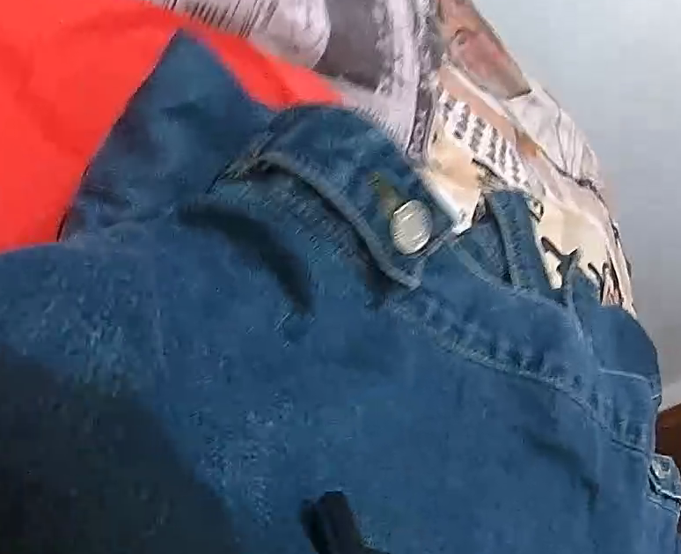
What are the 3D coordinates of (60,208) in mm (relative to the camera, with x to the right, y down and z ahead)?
(-75, -21, 132)

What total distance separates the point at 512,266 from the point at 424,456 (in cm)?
13.3

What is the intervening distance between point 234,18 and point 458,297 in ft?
0.711

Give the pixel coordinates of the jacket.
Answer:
(205,475)

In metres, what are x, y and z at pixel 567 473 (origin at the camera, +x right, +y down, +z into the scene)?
(0.093, 0.072, 0.191)

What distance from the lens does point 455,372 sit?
0.183 meters

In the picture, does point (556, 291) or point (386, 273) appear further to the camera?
point (556, 291)

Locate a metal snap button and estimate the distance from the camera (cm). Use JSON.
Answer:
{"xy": [410, 225], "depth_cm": 16.5}

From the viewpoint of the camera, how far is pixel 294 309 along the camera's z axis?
14.6 cm

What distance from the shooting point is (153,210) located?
12.7 cm

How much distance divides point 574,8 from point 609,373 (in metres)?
1.190

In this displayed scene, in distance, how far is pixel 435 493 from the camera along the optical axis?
0.494 feet

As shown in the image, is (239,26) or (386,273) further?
(239,26)

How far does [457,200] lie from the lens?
39.9cm

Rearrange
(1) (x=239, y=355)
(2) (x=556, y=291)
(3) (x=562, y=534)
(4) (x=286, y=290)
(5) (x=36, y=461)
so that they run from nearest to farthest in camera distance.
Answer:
(5) (x=36, y=461)
(1) (x=239, y=355)
(4) (x=286, y=290)
(3) (x=562, y=534)
(2) (x=556, y=291)

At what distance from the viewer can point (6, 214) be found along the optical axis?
11.9 centimetres

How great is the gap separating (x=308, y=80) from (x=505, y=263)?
0.125 meters

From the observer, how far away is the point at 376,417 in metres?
0.150

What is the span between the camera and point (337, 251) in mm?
154
